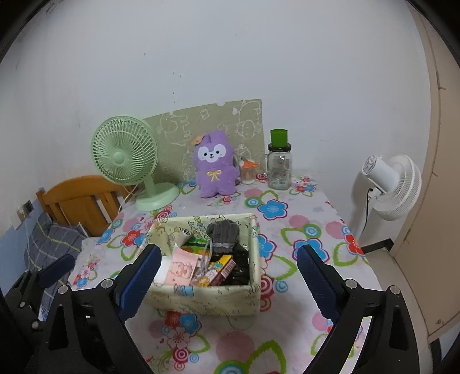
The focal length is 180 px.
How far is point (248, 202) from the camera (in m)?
0.52
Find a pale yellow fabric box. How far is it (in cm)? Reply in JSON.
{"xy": [222, 300], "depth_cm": 20.3}
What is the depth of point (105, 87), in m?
0.48
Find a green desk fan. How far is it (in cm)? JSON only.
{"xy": [123, 143], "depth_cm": 39.2}
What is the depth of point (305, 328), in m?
0.20
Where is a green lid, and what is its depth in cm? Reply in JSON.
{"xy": [278, 135], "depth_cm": 47.1}
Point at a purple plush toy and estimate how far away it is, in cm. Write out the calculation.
Position in the image: (218, 174)
Endpoints: (195, 166), (232, 161)
Size in the image = sqrt((232 - 195)^2 + (166 - 161)^2) = 37 px
True size: about 12.0 cm
Distance from the camera = focal length * true size / size in the image = 180 * 12.0 / 37 = 58.4 cm
